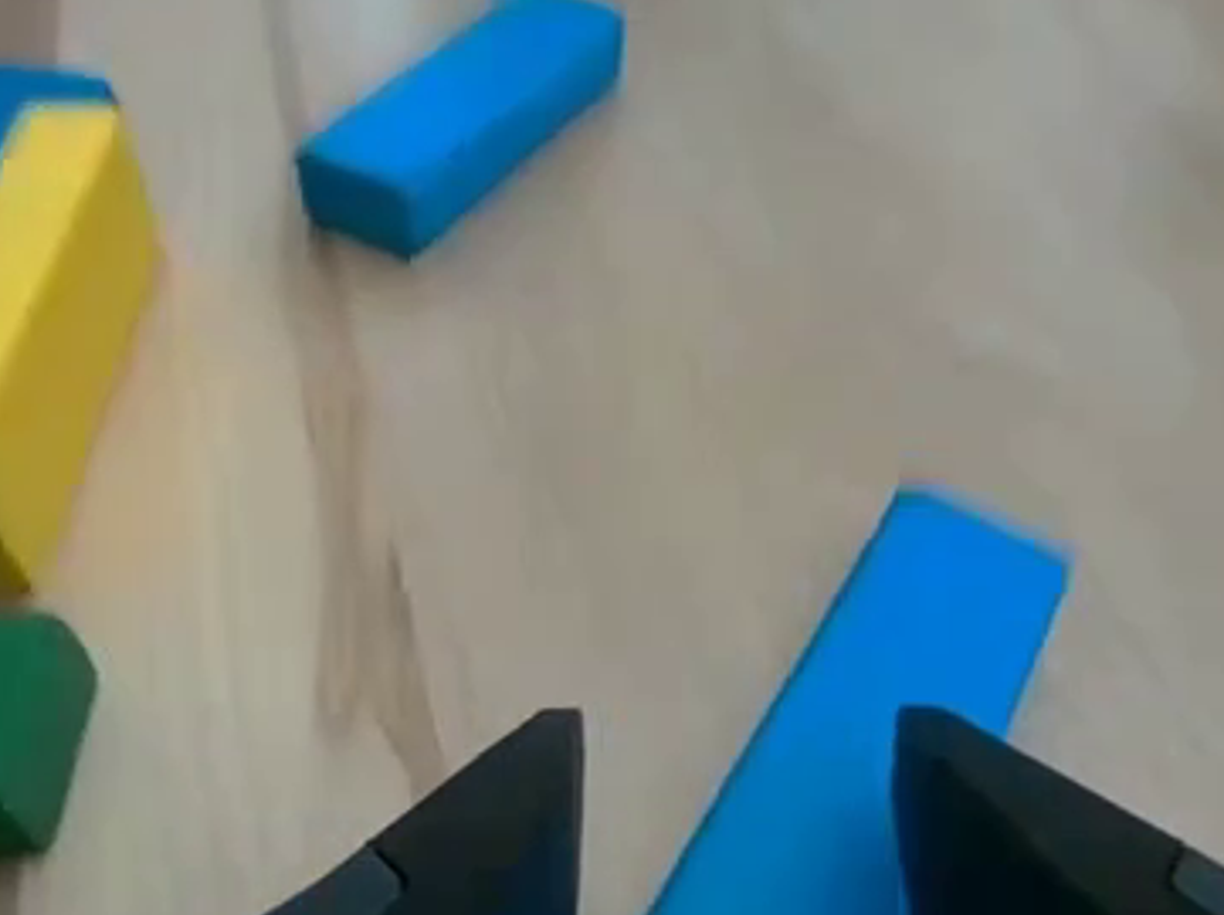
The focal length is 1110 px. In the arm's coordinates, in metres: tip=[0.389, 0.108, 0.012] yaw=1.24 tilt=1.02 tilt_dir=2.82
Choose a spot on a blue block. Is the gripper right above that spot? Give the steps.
Blue block: at (849, 804)
Spot straight below the gripper: (740, 809)
Offset right in the picture ≈ 0.011 m
Offset up in the picture ≈ 0.001 m
Picture right, in the arm's axes = (cos(yaw), sin(yaw)) = (cos(1.24), sin(1.24)) = (0.325, 0.946)
Picture up, in the arm's axes = (-sin(yaw), cos(yaw)) = (-0.946, 0.325)
Move = offset right × picture right + offset up × picture up = 0.011 × (0.325, 0.946) + 0.001 × (-0.946, 0.325) = (0.003, 0.011) m
Goal = tip + move = (0.389, 0.108) + (0.003, 0.011) = (0.392, 0.119) m
Distance to move = √(0.003² + 0.011²) = 0.011 m
Lined up (within 0.02 m)? 0.011 < 0.02, so yes
